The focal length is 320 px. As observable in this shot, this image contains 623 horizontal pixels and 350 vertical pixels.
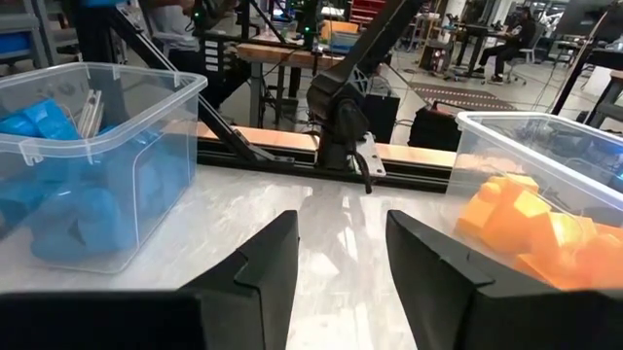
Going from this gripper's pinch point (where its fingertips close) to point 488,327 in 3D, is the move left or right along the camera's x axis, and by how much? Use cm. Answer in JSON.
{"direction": "right", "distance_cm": 2.1}

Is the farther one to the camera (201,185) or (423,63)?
(423,63)

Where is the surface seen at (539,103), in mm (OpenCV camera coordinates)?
(2666, -824, 3618)

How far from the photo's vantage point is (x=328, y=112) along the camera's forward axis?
460 millimetres

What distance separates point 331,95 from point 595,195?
30.9 centimetres

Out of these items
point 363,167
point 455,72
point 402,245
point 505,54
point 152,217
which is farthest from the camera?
point 455,72

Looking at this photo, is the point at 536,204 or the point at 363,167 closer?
the point at 536,204

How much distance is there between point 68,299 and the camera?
1.33 inches

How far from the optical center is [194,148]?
0.455 meters

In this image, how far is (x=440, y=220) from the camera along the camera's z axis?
0.460 m

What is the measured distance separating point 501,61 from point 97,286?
5.382 metres

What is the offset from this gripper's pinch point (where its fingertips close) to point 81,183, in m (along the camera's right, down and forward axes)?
(-0.196, -0.011, 0.146)

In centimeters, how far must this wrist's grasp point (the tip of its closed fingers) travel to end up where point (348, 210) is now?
35.3

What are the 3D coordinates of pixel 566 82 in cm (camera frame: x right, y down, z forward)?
(265.7, -95.8, 323.4)

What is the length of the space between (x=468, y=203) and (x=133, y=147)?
0.396 m

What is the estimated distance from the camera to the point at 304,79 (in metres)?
3.498

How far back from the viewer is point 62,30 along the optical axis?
336.3cm

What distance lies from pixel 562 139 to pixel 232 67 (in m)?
1.802

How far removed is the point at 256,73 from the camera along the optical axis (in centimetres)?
177.2

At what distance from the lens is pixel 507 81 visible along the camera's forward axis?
14.808 feet

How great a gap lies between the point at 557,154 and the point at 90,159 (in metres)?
0.562

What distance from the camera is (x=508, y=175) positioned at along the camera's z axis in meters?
0.347

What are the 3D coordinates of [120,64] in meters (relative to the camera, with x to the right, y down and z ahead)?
(-0.266, -0.155, 0.441)

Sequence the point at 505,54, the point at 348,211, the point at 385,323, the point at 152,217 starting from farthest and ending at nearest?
the point at 505,54 → the point at 348,211 → the point at 152,217 → the point at 385,323

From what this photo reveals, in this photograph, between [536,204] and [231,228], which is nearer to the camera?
[536,204]

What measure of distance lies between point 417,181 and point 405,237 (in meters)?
0.461

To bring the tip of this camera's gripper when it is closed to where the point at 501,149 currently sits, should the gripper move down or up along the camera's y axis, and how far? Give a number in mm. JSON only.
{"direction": "up", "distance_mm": 46}
